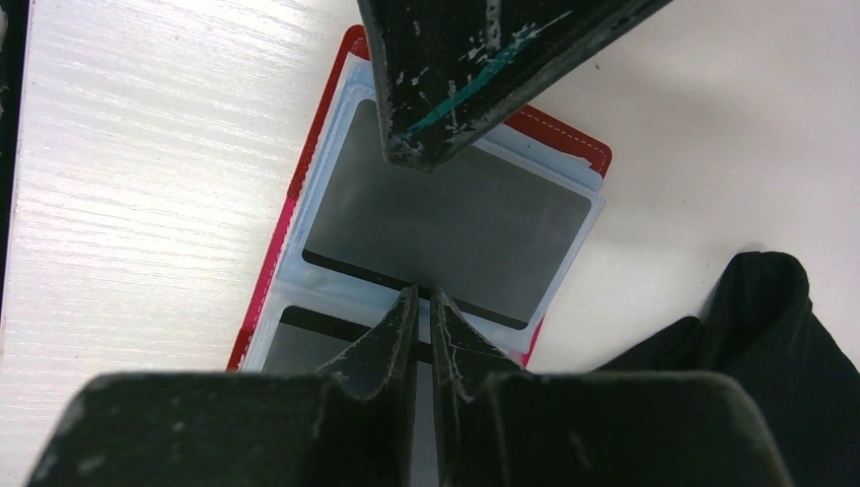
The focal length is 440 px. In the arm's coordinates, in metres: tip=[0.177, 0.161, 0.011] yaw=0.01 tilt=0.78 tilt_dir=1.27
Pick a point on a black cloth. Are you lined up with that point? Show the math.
Black cloth: pixel (760, 340)
Going straight down, the gripper lands at: (417, 289)
Offset right in the image ≈ 0.136 m
Offset up in the image ≈ -0.025 m
Image right, in the arm's axes = (cos(yaw), sin(yaw)) = (cos(0.01), sin(0.01)) = (1.000, 0.010)
Image up, in the arm's axes = (-sin(yaw), cos(yaw)) = (-0.010, 1.000)
Move = offset right × image right + offset up × image up = 0.136 × (1.000, 0.010) + (-0.025) × (-0.010, 1.000) = (0.136, -0.024) m
Target = tip + move = (0.177, 0.161) + (0.136, -0.024) = (0.313, 0.137) m
Length of the move = √(0.136² + (-0.024)²) = 0.138 m
Lined up (within 0.02 m)? 0.138 ≥ 0.02, so no
